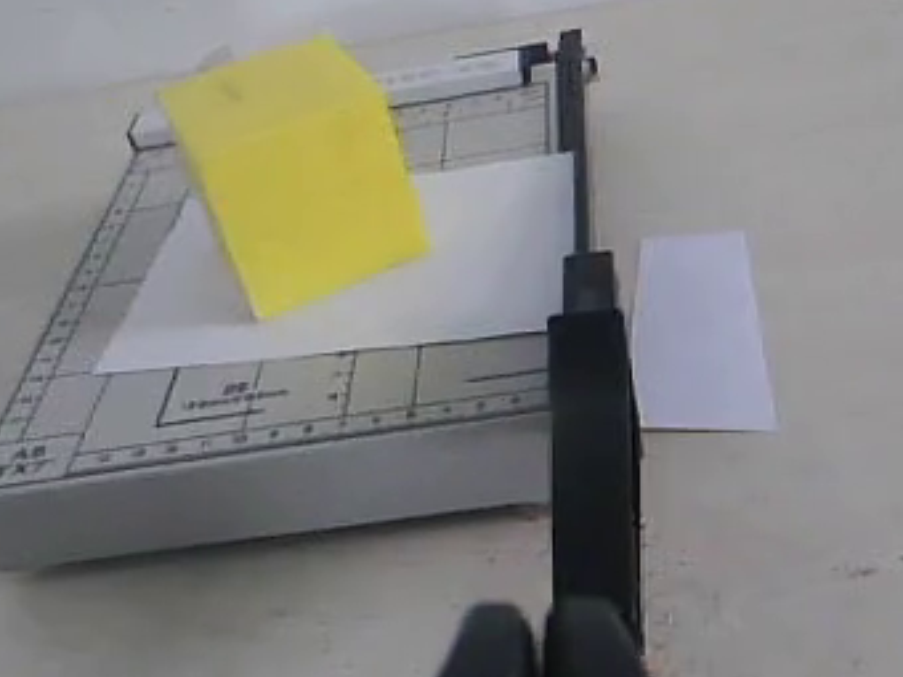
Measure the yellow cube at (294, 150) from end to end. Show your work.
Physical size ~ 8.0 cm
Edge pixels: (255, 56), (351, 283)
Size in the image = sqrt((351 - 255)**2 + (283 - 56)**2) = 246 px
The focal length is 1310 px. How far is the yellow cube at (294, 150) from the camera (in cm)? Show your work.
Depth = focal length * physical size / size in the image = 1310 * 8.0 / 246 = 42.6 cm
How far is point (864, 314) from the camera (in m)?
0.42
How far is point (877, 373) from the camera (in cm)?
39.7
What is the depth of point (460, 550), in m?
0.37
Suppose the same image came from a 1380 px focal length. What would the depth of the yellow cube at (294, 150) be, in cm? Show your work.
Depth = focal length * physical size / size in the image = 1380 * 8.0 / 246 = 44.9 cm
